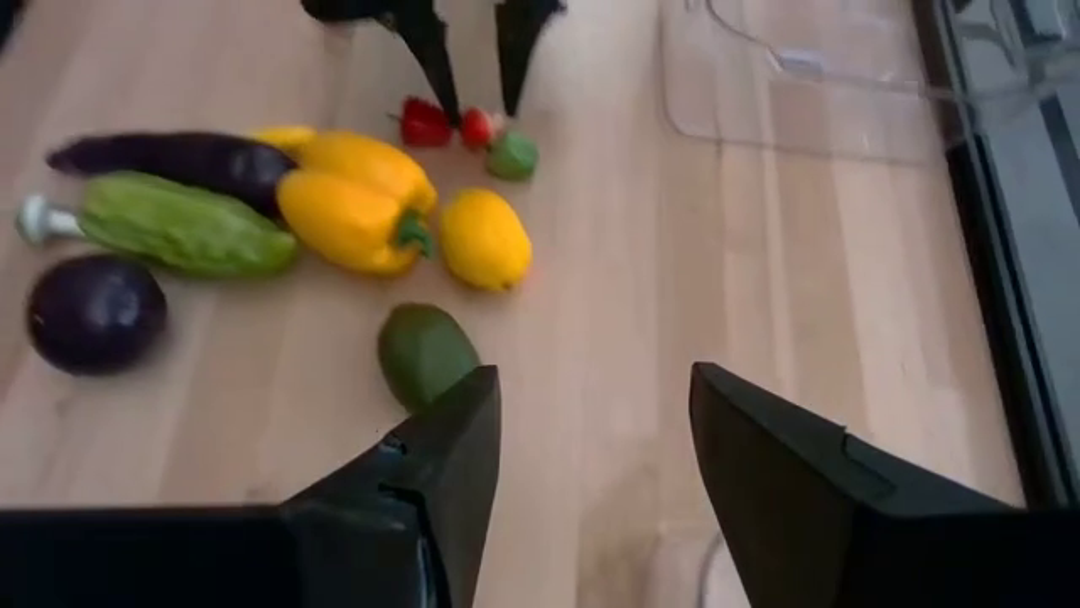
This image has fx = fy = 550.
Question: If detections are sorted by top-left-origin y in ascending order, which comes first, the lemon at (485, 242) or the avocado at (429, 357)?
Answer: the lemon

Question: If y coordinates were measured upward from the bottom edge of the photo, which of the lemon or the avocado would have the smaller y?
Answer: the avocado

